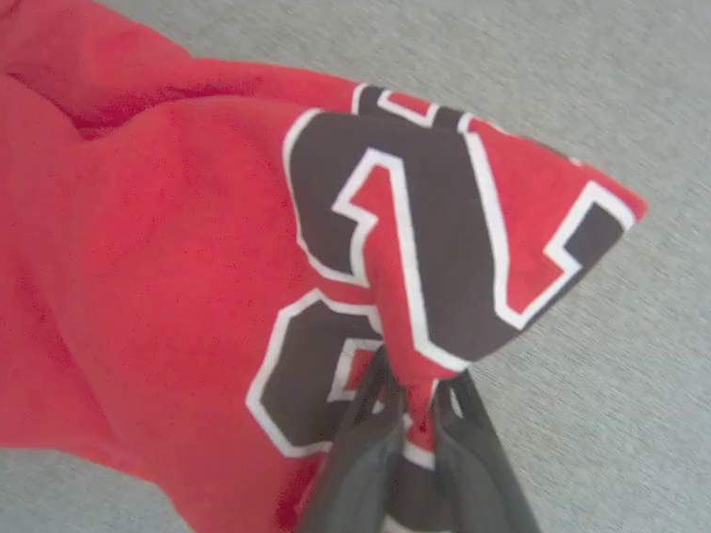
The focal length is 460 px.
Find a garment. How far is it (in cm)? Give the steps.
Pixel: (175, 258)
Edge pixels: (159, 487), (290, 68)
Size in the image = sqrt((290 - 159)^2 + (487 - 68)^2) = 439 px
True size ≈ 12.7 cm
Distance from the camera = focal length * true size / size in the image = 460 * 12.7 / 439 = 13.3 cm
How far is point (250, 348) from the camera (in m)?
0.120
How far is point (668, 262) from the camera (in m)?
0.206
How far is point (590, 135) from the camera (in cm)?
20.1
